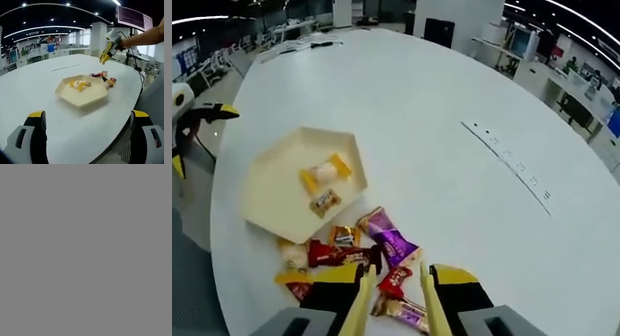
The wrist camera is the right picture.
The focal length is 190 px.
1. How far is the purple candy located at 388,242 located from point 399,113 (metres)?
Approximately 0.304m
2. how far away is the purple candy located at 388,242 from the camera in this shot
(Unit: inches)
Approximately 8.4in
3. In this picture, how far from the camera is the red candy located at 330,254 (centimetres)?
Approximately 20.1cm
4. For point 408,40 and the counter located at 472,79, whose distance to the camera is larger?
Point 408,40
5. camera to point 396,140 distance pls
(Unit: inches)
Approximately 14.2in
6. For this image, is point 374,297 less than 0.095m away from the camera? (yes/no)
No
